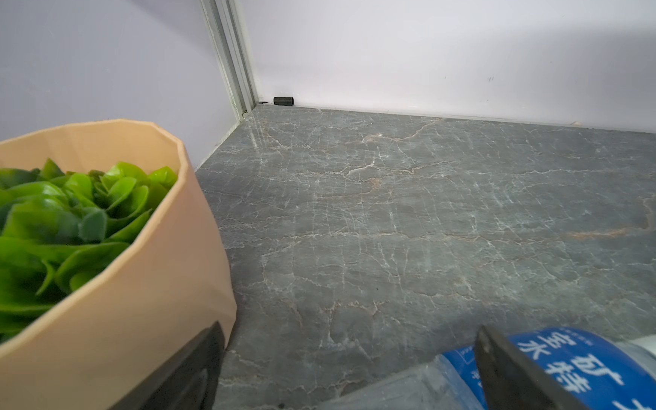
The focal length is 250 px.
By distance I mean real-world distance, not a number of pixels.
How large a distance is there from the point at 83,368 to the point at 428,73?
1.448 feet

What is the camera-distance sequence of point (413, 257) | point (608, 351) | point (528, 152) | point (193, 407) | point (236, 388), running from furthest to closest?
point (528, 152)
point (413, 257)
point (236, 388)
point (608, 351)
point (193, 407)

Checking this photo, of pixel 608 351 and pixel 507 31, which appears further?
pixel 507 31

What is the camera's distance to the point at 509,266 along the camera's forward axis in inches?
8.02

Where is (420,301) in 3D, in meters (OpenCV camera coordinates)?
(0.071, 0.069, 0.191)

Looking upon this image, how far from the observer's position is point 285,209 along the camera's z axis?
26.8cm

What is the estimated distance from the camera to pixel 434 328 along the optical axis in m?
0.178

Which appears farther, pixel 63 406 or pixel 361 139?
pixel 361 139

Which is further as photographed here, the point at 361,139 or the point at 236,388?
the point at 361,139

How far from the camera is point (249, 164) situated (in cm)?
32.6

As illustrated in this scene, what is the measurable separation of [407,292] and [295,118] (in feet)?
0.974

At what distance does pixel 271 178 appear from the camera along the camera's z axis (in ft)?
0.998

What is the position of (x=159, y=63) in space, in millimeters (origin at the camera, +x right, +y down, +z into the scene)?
(-203, -161, 314)

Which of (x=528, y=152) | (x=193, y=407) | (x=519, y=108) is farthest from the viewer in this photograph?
(x=519, y=108)

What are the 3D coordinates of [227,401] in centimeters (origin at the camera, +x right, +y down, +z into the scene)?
(-6.1, 11.3, 16.3)

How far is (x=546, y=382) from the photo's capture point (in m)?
0.064

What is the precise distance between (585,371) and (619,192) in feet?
0.815

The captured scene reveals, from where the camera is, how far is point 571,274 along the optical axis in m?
0.194

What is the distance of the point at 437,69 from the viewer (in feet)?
1.211

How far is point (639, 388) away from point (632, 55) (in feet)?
1.364

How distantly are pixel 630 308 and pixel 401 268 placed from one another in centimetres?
16.4

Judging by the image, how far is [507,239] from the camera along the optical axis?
0.221 metres

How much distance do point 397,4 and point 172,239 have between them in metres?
0.383
